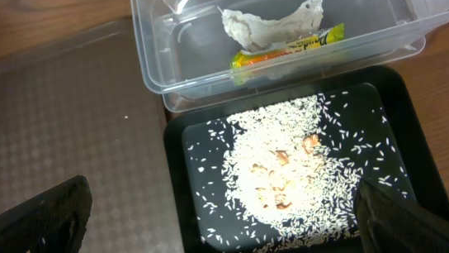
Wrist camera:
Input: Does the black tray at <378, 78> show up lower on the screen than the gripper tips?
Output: No.
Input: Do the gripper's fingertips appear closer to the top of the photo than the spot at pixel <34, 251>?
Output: Yes.
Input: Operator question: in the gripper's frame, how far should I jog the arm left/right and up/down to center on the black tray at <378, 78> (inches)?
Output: It's 7.3 inches right and 1.3 inches down.
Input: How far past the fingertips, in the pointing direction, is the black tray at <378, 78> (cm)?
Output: The black tray at <378, 78>: 22.3 centimetres.
